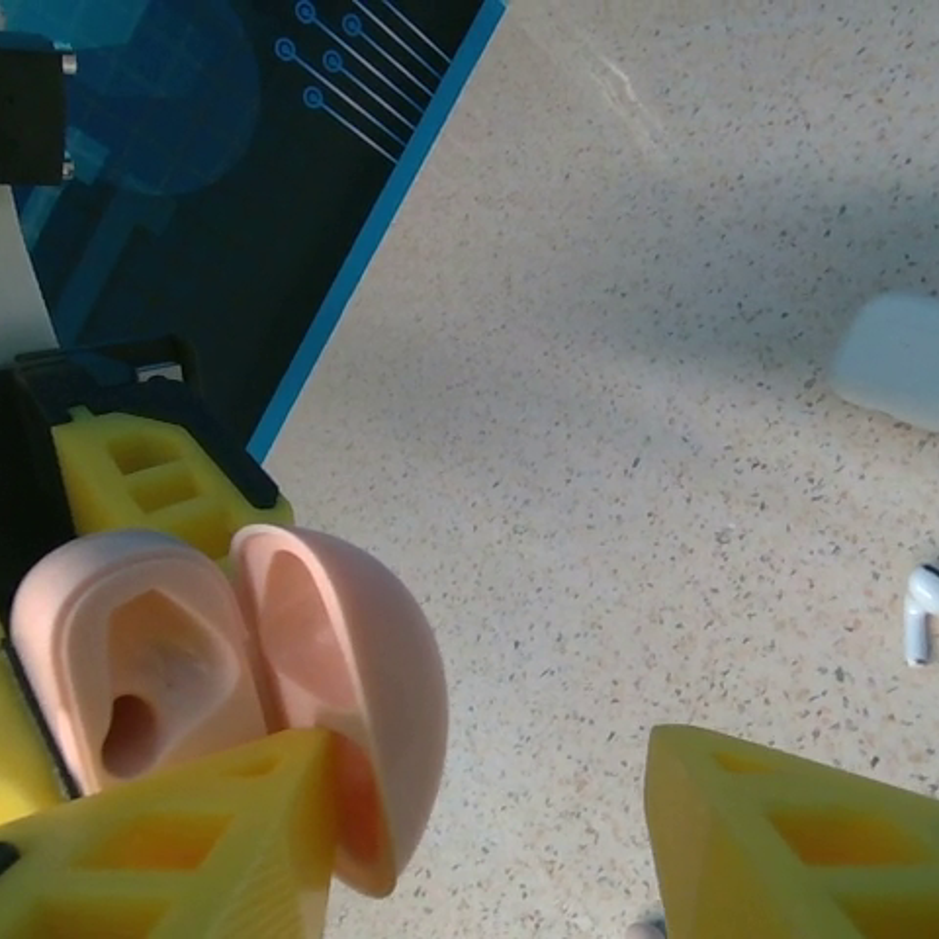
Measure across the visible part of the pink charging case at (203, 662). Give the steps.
True span ≈ 5.0 cm
Edge pixels: (15, 595), (444, 749)
Apparent span = √((444 − 15)² + (749 − 595)²) = 456 px
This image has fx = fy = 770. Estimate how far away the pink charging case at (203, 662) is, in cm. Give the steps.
Distance = focal length × true span / apparent span = 770 × 5.0 / 456 = 8.4 cm
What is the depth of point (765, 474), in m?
0.31
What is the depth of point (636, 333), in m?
0.40
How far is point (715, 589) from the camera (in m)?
0.31
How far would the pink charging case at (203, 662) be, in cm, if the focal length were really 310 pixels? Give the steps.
Distance = focal length × true span / apparent span = 310 × 5.0 / 456 = 3.4 cm
